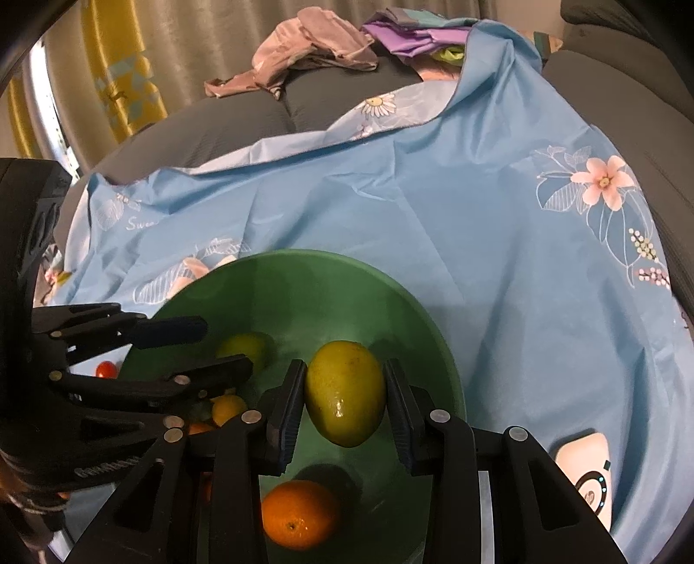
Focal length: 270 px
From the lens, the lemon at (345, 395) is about 0.096 m away.
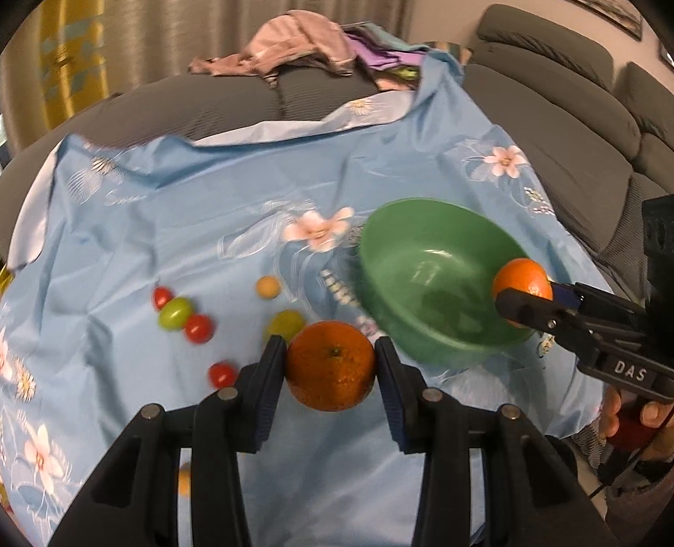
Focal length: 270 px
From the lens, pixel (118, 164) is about 0.322 m away.
